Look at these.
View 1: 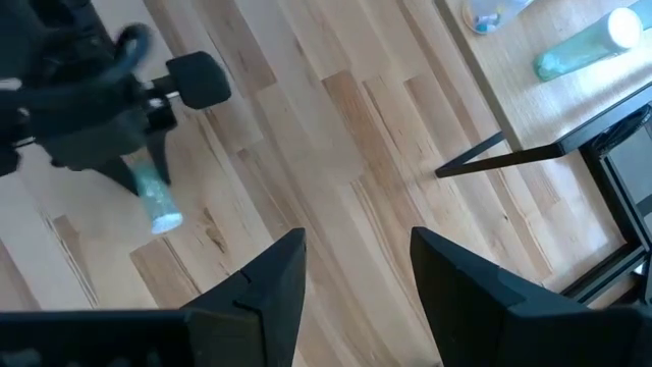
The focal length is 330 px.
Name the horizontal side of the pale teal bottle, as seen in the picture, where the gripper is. Left
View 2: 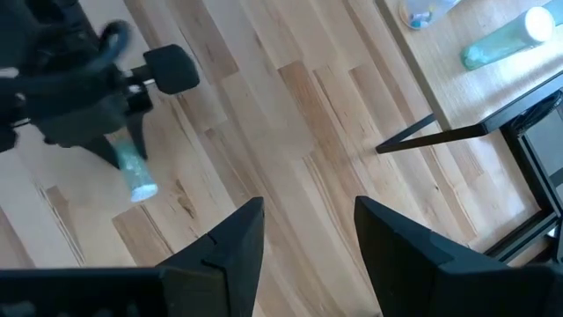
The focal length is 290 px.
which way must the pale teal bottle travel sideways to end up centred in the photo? Left
